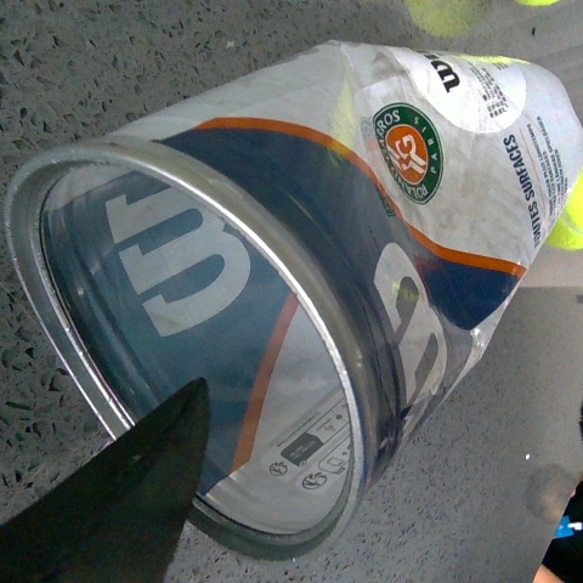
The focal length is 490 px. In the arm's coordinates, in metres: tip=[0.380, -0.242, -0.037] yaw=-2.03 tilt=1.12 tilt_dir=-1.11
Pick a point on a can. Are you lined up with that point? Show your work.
Can: pixel (310, 237)
Where the gripper would land if lowered vertically: (267, 404)
Error right in the picture: about -0.038 m (measured in the arm's xy plane; from this camera angle, the point appears right of the landing spot)
Error up in the picture: about 0.021 m
Picture right, in the arm's axes = (cos(yaw), sin(yaw)) = (cos(-2.03), sin(-2.03)) = (-0.443, -0.896)
Picture up, in the arm's axes = (-sin(yaw), cos(yaw)) = (0.896, -0.443)
Move = error right * picture right + error up * picture up = -0.038 * (-0.443, -0.896) + 0.021 * (0.896, -0.443) = (0.036, 0.025) m
Goal = tip + move = (0.380, -0.242) + (0.036, 0.025) = (0.416, -0.217) m
Length of the move = sqrt(0.036^2 + 0.025^2) = 0.044 m
Lined up (within 0.02 m)? 0.044 >= 0.02, so no
